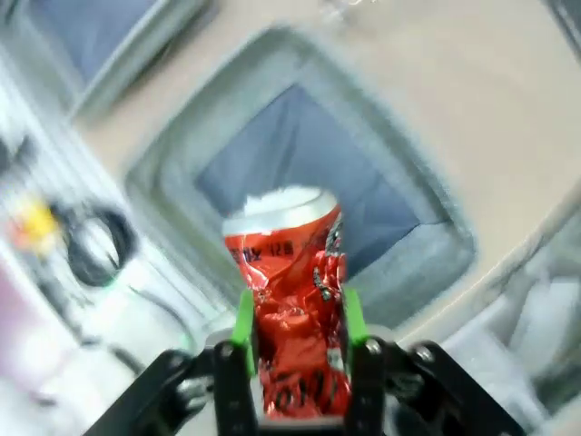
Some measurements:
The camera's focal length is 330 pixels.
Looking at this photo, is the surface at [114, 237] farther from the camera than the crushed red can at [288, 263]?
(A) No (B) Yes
(B) Yes
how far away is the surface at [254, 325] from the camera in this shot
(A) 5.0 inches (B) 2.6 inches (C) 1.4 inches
(A) 5.0 inches
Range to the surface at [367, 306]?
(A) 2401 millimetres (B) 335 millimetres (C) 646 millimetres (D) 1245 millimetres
(B) 335 millimetres
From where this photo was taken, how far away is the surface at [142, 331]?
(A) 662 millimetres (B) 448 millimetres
(B) 448 millimetres
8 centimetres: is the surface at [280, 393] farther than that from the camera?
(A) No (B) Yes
(B) Yes
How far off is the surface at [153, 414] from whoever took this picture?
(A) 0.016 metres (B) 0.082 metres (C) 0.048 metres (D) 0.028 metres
(B) 0.082 metres
